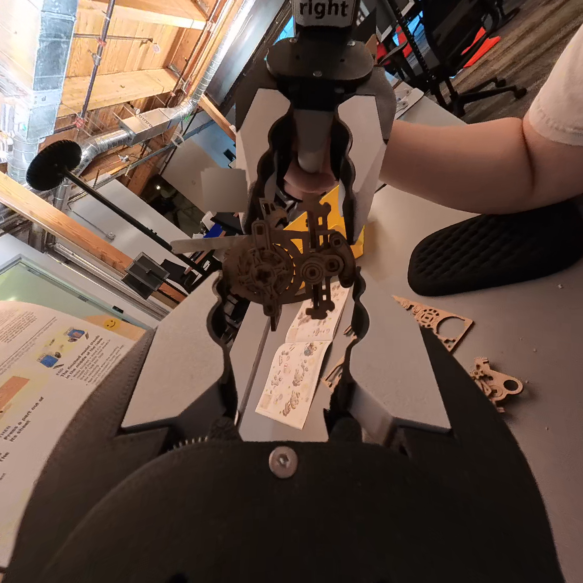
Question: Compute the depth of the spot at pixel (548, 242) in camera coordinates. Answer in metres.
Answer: Approx. 0.264 metres.

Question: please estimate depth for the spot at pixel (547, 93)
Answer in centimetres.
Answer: Approx. 22.1 centimetres.

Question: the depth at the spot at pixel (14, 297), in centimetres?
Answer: Approx. 321.4 centimetres.

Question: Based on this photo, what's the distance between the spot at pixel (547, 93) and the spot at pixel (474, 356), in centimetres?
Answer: Approx. 25.4 centimetres.

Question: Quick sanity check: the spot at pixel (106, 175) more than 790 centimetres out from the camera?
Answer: No.

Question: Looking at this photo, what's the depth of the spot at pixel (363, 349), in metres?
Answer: Approx. 0.081 metres.

